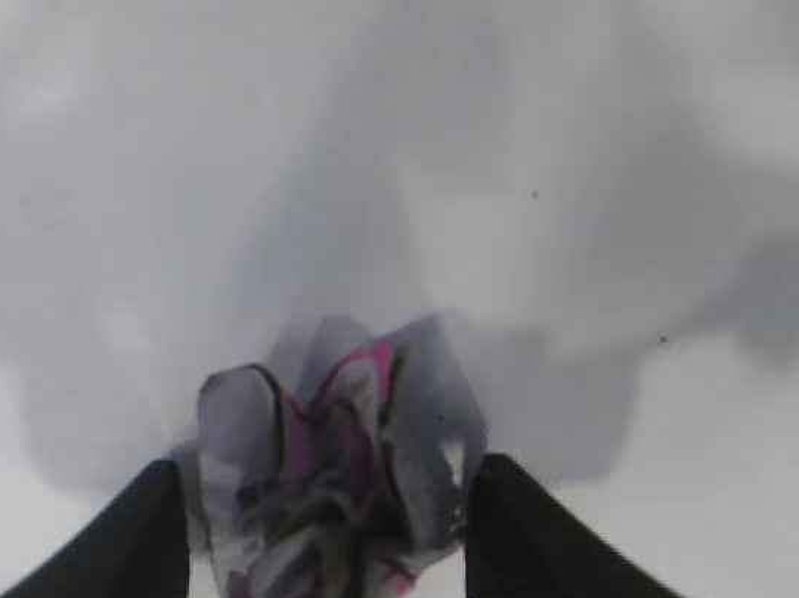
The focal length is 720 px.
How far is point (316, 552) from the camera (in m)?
0.10
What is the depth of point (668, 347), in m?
0.12
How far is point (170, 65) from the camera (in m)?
0.10
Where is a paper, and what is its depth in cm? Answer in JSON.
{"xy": [328, 520], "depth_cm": 9.6}
